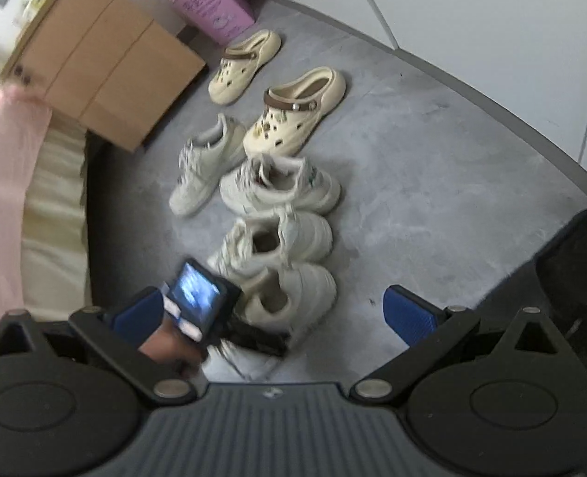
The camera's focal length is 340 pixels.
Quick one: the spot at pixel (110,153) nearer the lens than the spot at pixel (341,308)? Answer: No
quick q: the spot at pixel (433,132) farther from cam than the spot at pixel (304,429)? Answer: Yes
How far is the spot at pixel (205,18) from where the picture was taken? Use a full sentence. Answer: The depth of the spot at pixel (205,18) is 94.6 centimeters.
